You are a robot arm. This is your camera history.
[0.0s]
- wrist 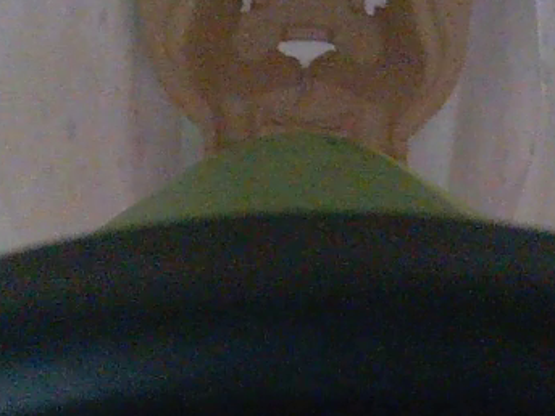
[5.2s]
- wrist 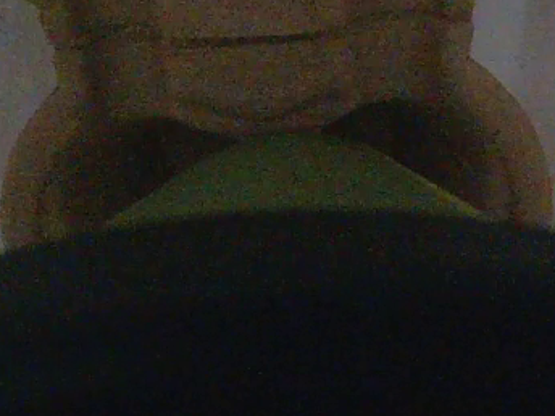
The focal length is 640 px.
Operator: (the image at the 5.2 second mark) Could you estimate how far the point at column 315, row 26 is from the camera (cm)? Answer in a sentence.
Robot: In camera coordinates, the point at column 315, row 26 has a depth of 8.4 cm.
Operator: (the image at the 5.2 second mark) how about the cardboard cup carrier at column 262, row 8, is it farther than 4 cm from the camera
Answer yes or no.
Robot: Yes.
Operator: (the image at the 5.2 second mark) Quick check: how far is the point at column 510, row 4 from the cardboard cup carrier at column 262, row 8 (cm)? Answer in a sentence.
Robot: The vector from the point at column 510, row 4 to the cardboard cup carrier at column 262, row 8 has a length of 8.2 cm.
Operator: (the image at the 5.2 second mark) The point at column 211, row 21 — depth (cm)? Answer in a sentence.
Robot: As far as I can tell, the point at column 211, row 21 is 8.5 cm from the camera.
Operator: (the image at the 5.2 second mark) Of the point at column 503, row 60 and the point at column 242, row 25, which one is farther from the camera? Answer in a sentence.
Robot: Of the two, the point at column 242, row 25 and the point at column 503, row 60, the farther is the point at column 503, row 60.
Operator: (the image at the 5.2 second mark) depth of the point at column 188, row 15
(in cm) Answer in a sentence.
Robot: The range from the camera to the point at column 188, row 15 is 8.5 cm.
